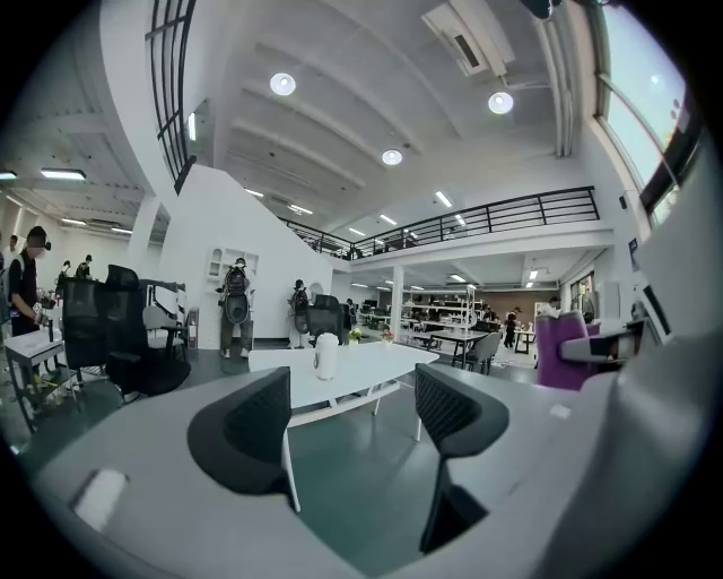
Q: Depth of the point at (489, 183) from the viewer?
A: 3.50 metres
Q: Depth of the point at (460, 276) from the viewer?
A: 5.65 metres
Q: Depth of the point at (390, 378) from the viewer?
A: 0.74 metres
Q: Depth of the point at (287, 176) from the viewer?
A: 6.20 metres
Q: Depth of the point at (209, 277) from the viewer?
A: 2.67 metres
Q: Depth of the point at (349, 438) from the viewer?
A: 1.07 metres
